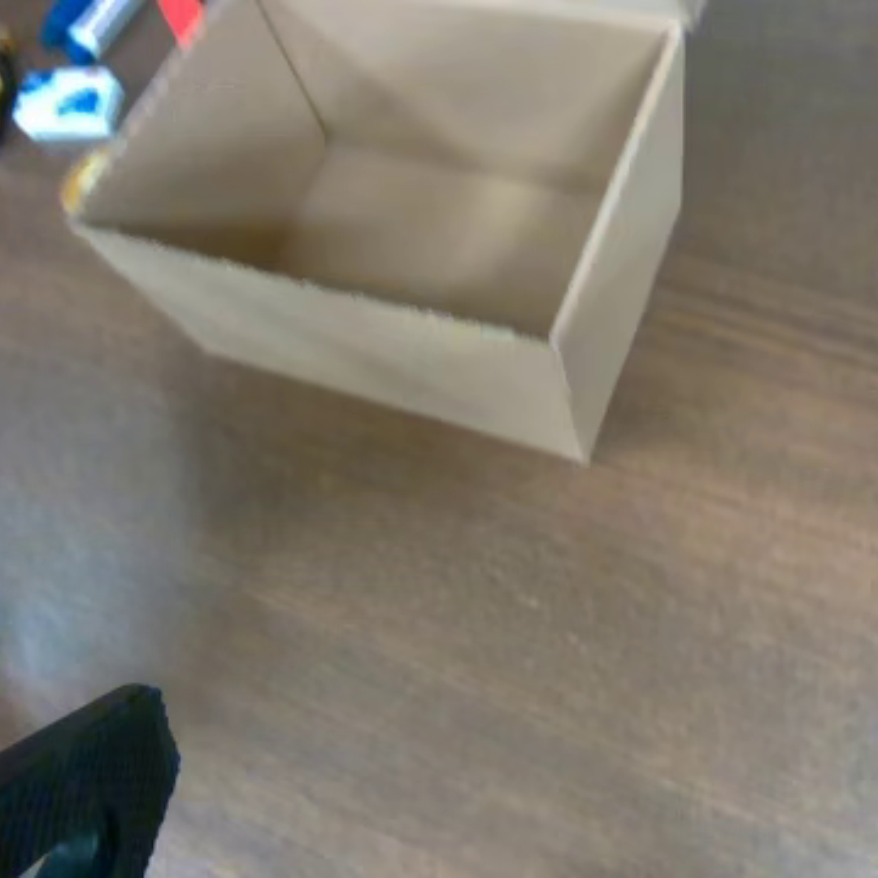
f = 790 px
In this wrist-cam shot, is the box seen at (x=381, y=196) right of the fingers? No
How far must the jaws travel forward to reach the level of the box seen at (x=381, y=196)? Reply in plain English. 33.9 centimetres.
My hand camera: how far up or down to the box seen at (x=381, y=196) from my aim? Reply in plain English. 1.6 centimetres up relative to the gripper axis.
